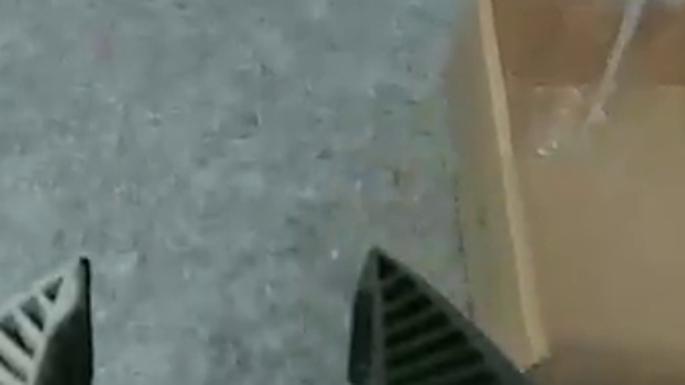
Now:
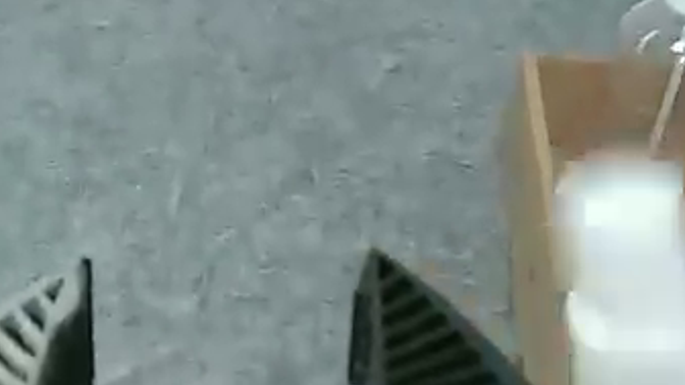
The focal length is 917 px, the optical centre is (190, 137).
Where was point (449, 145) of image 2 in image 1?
[397, 80]
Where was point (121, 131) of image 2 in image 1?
[50, 78]
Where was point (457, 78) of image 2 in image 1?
[405, 7]
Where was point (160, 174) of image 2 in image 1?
[93, 124]
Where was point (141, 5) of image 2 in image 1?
out of view
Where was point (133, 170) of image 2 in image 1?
[65, 120]
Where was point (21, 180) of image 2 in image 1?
out of view
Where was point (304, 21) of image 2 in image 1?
out of view
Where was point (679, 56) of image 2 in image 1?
out of view
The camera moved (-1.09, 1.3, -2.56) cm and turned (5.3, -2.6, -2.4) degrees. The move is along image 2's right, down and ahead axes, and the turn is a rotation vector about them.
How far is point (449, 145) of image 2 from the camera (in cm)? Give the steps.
In image 1: (397, 80)
Lens distortion: small
With the camera's turn undone = (397, 80) rotated by (-5.3, 2.6, 2.4) degrees = (441, 174)
Parallax in y = 174 − 145 = 29 px
Pixels from centre = 174 − 137 = 37 px
Depth = (focal length × move down − pixels from centre × move ahead) ÷ parallax = (917 × 1.3 − 37 × (-2.56)) ÷ 29 = (1192.1 − (-94.72)) ÷ 29 = 1286.82 ÷ 29 = 44.4 cm
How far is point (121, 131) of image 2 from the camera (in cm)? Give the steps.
In image 1: (50, 78)
Lens distortion: small
With the camera's turn undone = (50, 78) rotated by (-5.3, 2.6, 2.4) degrees = (93, 158)
Parallax in x = 93 − 121 = -28 px
Pixels from centre = 93 − 190 = -97 px
Depth = (focal length × move right − pixels from centre × move ahead) ÷ parallax = (917 × (-1.09) − (-97) × (-2.56)) ÷ (-28) = (-999.53 − 248.32) ÷ (-28) = -1247.85 ÷ (-28) = 44.6 cm
